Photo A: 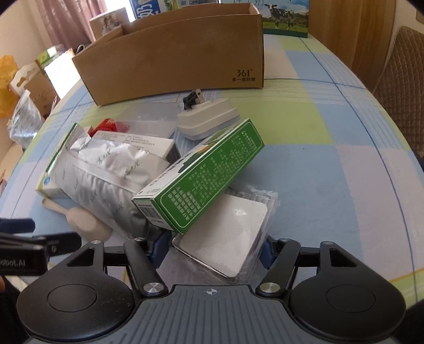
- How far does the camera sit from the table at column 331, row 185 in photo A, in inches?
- around 7 inches
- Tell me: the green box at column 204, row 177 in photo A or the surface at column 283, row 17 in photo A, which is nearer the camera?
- the green box at column 204, row 177 in photo A
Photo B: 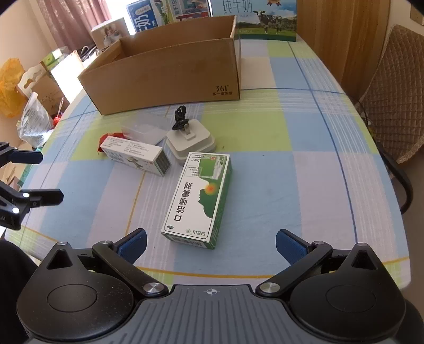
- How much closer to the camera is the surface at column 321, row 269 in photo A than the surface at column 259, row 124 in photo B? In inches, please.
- 10 inches
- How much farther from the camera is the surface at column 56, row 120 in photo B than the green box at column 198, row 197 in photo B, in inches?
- around 24 inches
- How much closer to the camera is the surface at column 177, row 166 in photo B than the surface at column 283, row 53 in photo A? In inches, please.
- 4 inches
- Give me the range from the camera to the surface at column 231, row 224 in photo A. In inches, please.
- around 5 inches
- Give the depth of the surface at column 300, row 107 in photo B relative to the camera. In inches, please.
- around 13 inches
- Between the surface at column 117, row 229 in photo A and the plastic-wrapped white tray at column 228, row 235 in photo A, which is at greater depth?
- the surface at column 117, row 229 in photo A
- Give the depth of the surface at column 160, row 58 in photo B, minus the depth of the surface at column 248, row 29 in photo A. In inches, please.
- 3 inches
